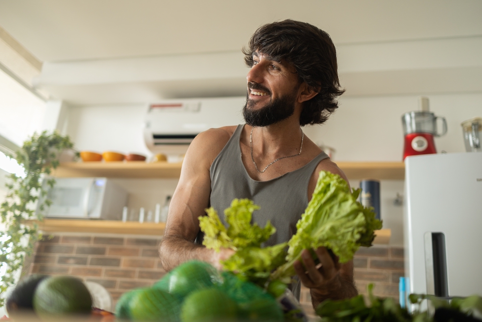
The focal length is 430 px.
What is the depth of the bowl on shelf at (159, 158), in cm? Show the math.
Edges: (152, 159), (167, 159)
Physical size ≈ 10.9 cm
Apparent size = 167 - 152 = 15 px
Depth = focal length * physical size / apparent size = 430 * 10.9 / 15 = 312.5 cm
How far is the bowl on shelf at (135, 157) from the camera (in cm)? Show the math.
Edges: (125, 157), (145, 157)
Physical size ≈ 15.9 cm
Apparent size = 145 - 125 = 20 px
Depth = focal length * physical size / apparent size = 430 * 15.9 / 20 = 341.9 cm
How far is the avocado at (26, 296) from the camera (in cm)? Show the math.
Edges: (37, 274), (20, 316)
Physical size ≈ 6.4 cm
Apparent size = sqrt((37 - 20)^2 + (316 - 274)^2) = 45 px
Depth = focal length * physical size / apparent size = 430 * 6.4 / 45 = 61.2 cm
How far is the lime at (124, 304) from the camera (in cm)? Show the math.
Edges: (132, 289), (125, 320)
Physical size ≈ 4.2 cm
Apparent size = sqrt((132 - 125)^2 + (320 - 289)^2) = 32 px
Depth = focal length * physical size / apparent size = 430 * 4.2 / 32 = 56.4 cm
